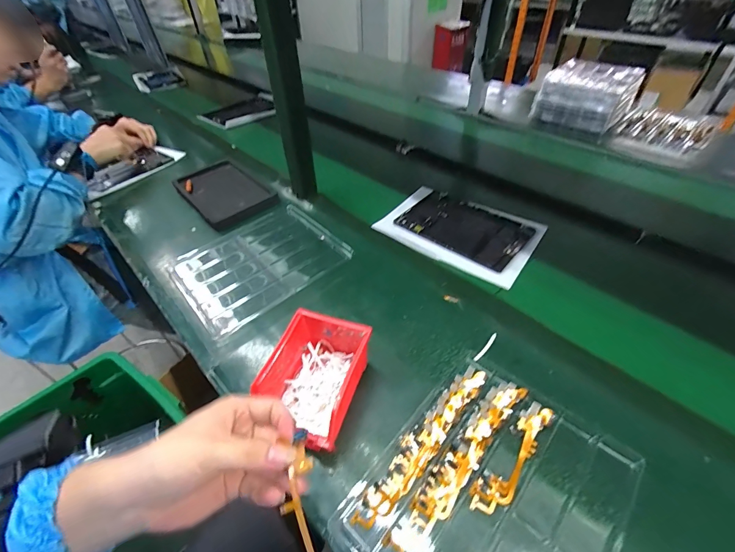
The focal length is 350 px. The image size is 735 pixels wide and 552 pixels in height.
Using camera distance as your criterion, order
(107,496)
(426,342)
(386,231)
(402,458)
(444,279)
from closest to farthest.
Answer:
(107,496) → (402,458) → (426,342) → (444,279) → (386,231)

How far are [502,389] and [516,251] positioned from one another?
294 millimetres

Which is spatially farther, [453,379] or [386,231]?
[386,231]

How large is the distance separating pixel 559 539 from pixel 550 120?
3.779 ft

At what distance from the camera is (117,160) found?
3.257 ft

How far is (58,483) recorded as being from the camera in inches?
9.90

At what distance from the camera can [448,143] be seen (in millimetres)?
1388

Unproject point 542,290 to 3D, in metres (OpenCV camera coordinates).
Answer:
(0.280, 0.024, 0.553)

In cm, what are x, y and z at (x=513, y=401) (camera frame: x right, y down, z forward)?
(17.9, 15.4, 42.5)

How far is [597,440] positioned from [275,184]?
2.582ft

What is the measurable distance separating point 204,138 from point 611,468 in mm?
1366

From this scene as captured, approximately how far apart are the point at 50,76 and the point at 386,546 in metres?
2.304

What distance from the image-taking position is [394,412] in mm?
434

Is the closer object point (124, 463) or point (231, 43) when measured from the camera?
point (124, 463)

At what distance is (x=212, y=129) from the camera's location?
1181mm

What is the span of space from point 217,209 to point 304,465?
2.113ft

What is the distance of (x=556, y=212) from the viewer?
743 mm

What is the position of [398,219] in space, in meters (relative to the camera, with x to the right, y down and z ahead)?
(0.065, -0.118, 0.719)

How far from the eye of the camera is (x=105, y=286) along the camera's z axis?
0.940 metres

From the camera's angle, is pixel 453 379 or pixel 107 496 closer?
pixel 107 496

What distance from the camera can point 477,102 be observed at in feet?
3.747

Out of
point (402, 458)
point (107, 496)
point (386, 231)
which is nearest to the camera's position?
point (107, 496)

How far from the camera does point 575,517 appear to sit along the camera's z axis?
0.348m
